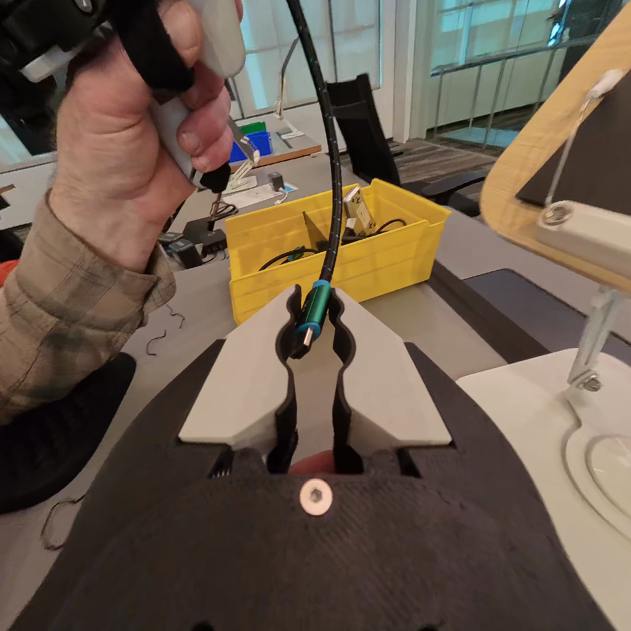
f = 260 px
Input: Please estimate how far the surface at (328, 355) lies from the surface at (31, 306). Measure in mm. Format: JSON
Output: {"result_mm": 271}
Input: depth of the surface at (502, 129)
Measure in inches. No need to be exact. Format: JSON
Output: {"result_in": 144}
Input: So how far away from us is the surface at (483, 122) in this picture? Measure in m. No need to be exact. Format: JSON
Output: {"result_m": 4.23}
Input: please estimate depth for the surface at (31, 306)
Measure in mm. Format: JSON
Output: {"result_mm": 208}
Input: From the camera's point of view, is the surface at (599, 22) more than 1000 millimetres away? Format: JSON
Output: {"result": true}
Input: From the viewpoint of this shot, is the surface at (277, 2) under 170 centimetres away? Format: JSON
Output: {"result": false}
